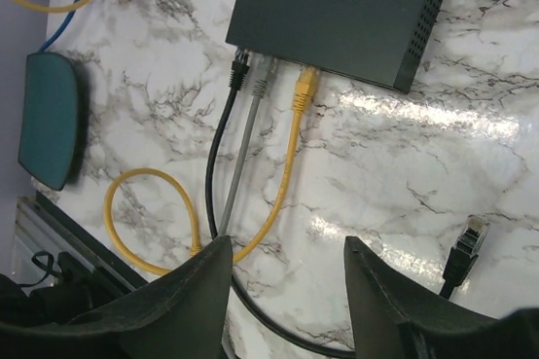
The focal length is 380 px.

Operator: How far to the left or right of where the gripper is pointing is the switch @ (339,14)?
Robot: In the left-right direction, the switch @ (339,14) is displaced from the claw by 31 millimetres to the right.
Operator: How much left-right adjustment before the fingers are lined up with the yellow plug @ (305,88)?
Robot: The sideways correction needed to align the end effector with the yellow plug @ (305,88) is 9 millimetres to the right.
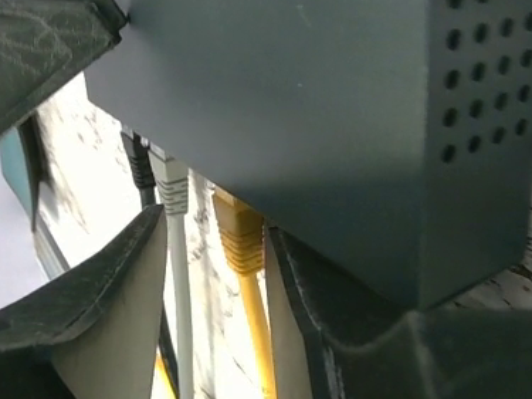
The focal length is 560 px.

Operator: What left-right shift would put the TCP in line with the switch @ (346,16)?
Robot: Laterally, the switch @ (346,16) lies away from the gripper tips by 21 millimetres to the right.
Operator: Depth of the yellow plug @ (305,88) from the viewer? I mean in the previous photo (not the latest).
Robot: Seen from the camera, the yellow plug @ (305,88) lies at a depth of 276 millimetres.
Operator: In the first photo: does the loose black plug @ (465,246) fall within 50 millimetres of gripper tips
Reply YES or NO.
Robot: NO
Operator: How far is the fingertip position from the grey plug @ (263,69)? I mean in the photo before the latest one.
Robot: The distance from the fingertips to the grey plug @ (263,69) is 195 millimetres.
